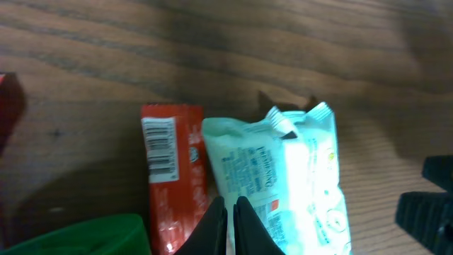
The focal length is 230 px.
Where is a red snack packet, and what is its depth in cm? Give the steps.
Pixel: (170, 120)
Opposite edges: (148, 180), (204, 176)
Span in the image = √((204 − 148)² + (180 − 176)²) = 56 px
Physical span ≈ 2.8 cm
Distance = focal length × physical span / span in the image = 230 × 2.8 / 56 = 11.5 cm
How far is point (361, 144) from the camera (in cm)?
16.9
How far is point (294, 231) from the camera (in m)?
0.12
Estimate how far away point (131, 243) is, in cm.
9.3
